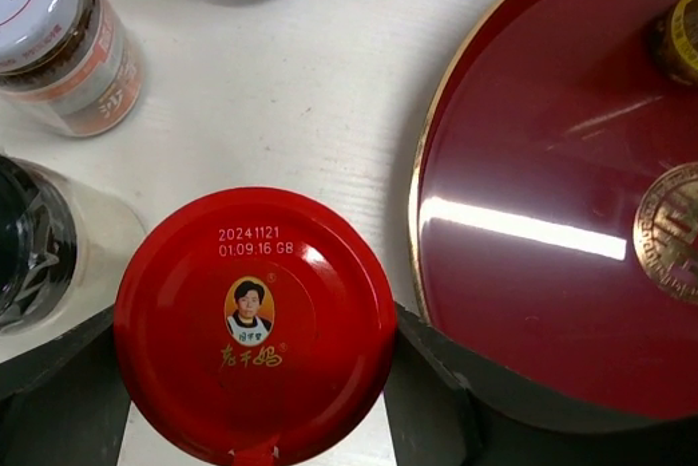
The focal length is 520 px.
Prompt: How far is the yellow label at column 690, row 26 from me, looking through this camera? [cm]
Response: That's 23.1 centimeters.

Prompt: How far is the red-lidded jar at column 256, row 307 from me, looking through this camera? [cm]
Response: That's 11.9 centimeters.

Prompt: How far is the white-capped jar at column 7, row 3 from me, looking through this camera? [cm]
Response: That's 16.5 centimeters.

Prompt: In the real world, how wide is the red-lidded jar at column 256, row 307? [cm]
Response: That'd be about 6.5 centimeters.

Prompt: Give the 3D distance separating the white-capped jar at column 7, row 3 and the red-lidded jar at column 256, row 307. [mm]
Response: About 132 millimeters.

